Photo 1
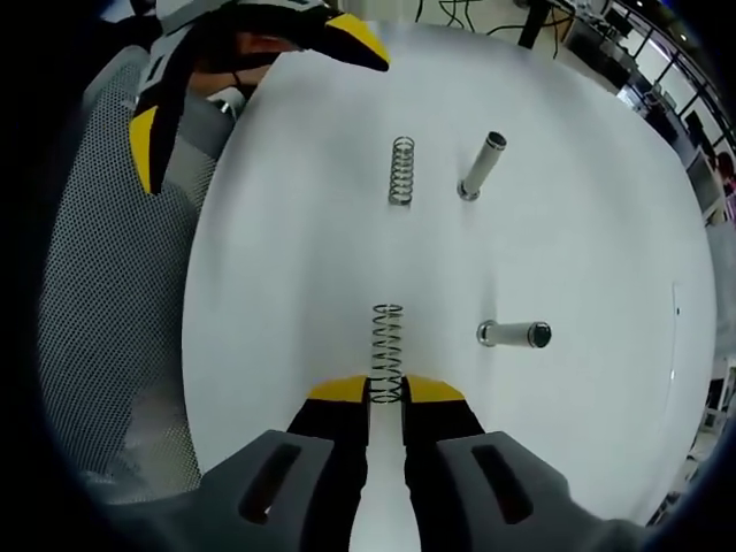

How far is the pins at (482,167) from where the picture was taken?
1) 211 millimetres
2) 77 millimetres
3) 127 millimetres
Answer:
3
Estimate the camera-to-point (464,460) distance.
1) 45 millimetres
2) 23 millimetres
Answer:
1
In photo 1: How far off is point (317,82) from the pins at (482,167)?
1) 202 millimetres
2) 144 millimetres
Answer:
1
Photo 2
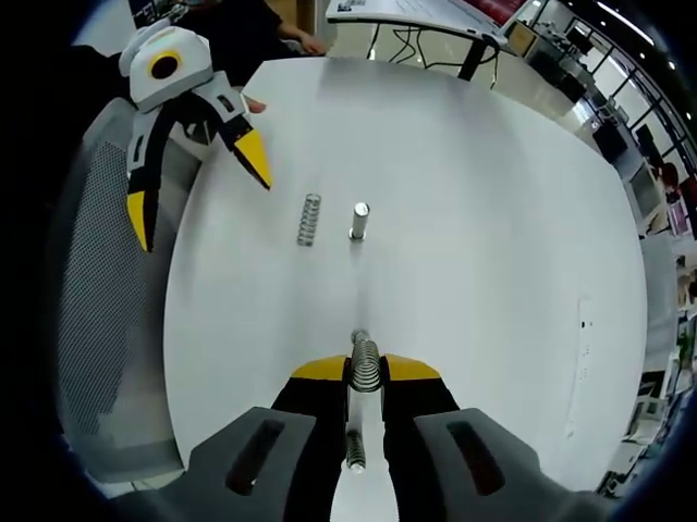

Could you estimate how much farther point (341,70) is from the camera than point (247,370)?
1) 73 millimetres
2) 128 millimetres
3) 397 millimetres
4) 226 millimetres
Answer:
2
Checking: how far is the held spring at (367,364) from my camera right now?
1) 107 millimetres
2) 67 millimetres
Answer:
1
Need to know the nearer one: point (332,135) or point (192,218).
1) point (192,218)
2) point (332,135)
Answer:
1
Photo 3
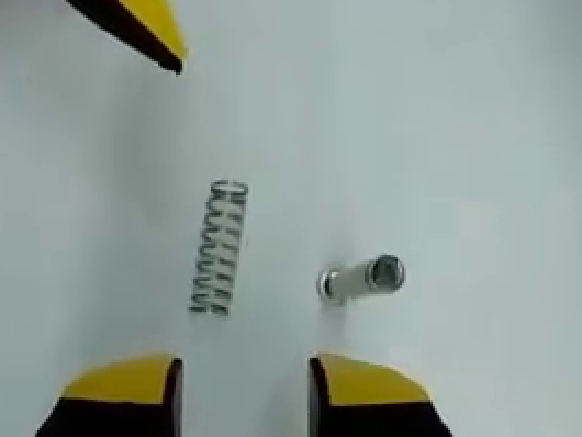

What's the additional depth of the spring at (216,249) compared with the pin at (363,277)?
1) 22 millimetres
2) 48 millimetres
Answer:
2
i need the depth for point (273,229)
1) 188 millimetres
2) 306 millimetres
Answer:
1
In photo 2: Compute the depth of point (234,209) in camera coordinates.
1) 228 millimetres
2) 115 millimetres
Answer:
1
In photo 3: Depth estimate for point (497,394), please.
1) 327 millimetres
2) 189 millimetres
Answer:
2
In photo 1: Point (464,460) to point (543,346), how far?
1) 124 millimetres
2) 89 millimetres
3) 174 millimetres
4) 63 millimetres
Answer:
4
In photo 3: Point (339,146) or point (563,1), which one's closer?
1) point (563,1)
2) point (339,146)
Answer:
2
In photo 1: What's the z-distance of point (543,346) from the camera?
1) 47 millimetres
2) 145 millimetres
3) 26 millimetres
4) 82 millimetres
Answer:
4
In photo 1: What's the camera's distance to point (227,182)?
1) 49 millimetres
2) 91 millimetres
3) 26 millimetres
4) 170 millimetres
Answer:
4
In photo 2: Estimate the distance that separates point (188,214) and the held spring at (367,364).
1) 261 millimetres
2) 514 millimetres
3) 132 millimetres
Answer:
1
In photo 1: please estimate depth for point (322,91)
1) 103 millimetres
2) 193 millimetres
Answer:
2
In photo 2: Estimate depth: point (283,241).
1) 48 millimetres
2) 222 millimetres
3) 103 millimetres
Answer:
2
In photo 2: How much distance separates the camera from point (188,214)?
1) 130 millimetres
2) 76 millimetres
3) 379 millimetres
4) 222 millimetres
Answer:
4
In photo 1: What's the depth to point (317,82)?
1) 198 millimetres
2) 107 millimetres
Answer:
1
